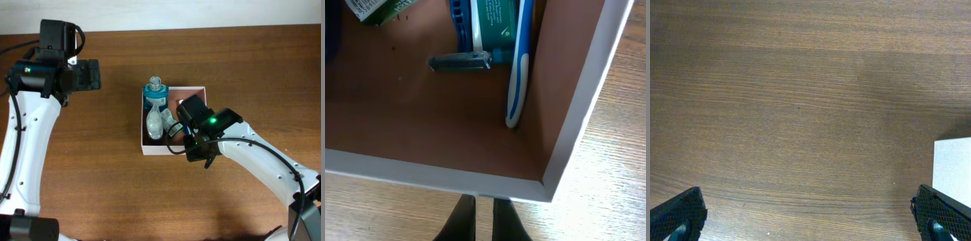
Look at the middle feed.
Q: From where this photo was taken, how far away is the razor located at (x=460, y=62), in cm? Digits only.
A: 14.1
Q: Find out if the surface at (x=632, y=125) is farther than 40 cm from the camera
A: no
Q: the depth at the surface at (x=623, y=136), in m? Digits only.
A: 0.175
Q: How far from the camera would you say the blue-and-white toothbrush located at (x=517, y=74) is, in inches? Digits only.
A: 5.4
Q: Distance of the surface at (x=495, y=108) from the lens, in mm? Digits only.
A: 160
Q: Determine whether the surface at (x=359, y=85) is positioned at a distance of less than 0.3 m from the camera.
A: yes
